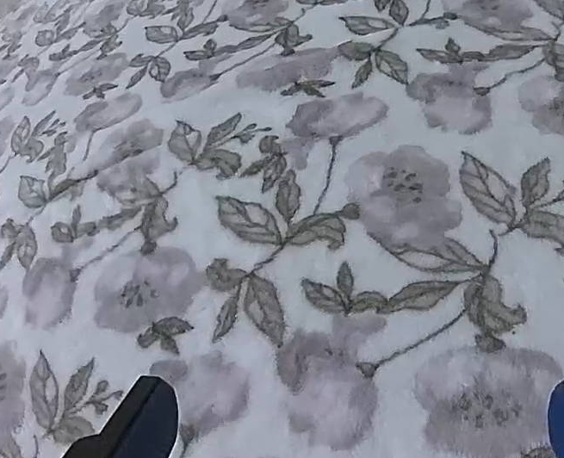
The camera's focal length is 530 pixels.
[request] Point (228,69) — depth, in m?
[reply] 0.422 meters
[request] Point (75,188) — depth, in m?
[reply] 0.399 meters
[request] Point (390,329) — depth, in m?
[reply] 0.259 meters
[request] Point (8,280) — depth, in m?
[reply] 0.369 meters
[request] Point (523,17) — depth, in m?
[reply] 0.357 meters
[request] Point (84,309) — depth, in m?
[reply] 0.328 meters
